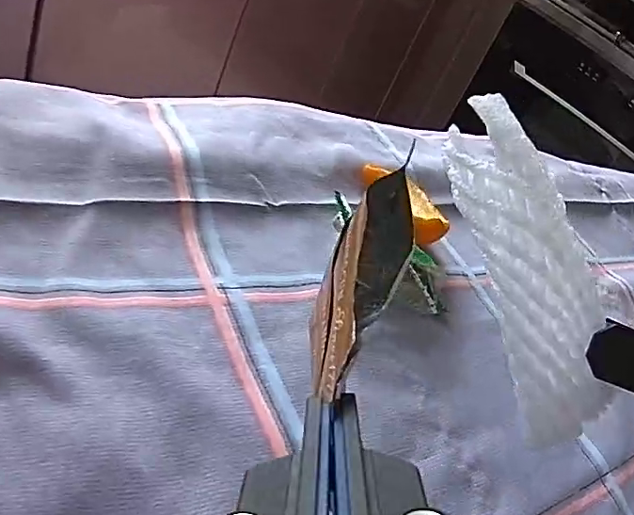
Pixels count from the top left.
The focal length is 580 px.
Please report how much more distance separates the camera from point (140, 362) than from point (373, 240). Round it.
roughly 8 centimetres

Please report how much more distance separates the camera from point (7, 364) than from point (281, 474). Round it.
roughly 9 centimetres

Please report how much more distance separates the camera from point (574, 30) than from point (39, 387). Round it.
roughly 124 centimetres

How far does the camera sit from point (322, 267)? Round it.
roughly 31 centimetres

